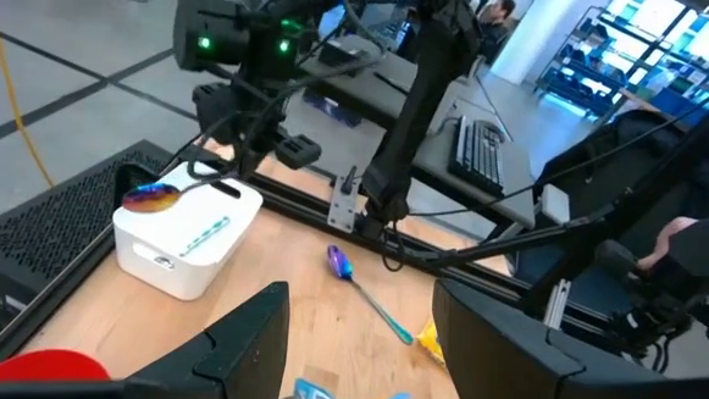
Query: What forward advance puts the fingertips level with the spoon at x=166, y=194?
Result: The spoon at x=166, y=194 is 365 mm ahead.
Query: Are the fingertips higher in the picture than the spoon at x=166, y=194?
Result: Nope.
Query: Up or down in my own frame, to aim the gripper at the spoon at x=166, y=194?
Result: The gripper should go down.
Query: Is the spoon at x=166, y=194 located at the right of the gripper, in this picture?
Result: nope
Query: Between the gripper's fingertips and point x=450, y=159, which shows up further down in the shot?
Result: The gripper's fingertips are further down in the shot.
